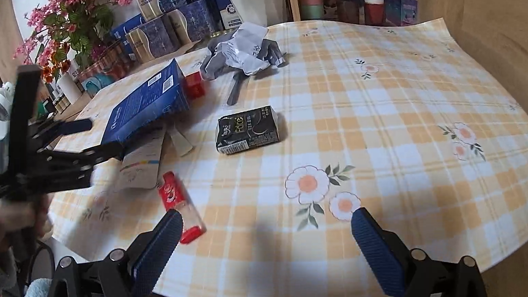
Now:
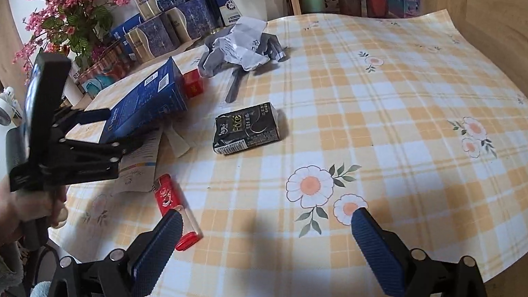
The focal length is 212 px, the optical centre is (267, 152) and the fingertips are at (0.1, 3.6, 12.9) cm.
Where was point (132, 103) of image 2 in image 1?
[136, 102]
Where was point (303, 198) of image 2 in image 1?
[300, 196]
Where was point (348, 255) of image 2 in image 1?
[343, 248]
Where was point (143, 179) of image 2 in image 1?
[147, 176]
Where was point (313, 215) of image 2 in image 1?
[310, 211]
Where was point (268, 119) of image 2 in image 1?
[269, 122]
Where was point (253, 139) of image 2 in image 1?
[255, 140]
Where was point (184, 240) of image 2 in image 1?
[188, 234]
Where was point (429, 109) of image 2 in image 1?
[421, 115]
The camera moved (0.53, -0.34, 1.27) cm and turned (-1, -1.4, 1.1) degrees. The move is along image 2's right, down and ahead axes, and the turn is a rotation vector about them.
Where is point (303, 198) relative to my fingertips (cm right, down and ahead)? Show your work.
Match in image 1: (300, 196)
Lens distortion: small
Corrected for the turn = (300, 196) rotated by (1, 1.4, -1.1) degrees = (306, 192)
Parallax in y = 192 - 198 = -6 px, too small to triangulate
Estimated depth: about 16.1 cm
Right of the camera = (x - centre x) * depth / focal length = (303 - 267) * 16.1 / 212 = 2.7 cm
Down from the camera = (y - centre y) * depth / focal length = (198 - 152) * 16.1 / 212 = 3.5 cm
From the fingertips = (right, down, depth) - fingertips = (2.7, 3.5, 16.1) - (0.1, 3.6, 12.9) = (2.6, -0.1, 3.2) cm
If I closed now, would that point be between the fingertips? no
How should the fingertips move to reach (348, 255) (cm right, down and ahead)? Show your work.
Match in image 1: (343, 248)
Lens distortion: too large to triangulate
Estimated depth: about 12.4 cm
Right of the camera: about 5.5 cm
Down from the camera: about 7.0 cm
From the fingertips = (right, down, depth) - fingertips = (5.5, 7.0, 12.4) - (0.1, 3.6, 12.9) = (5.4, 3.4, -0.5) cm
If I closed now, would that point be between the fingertips? no
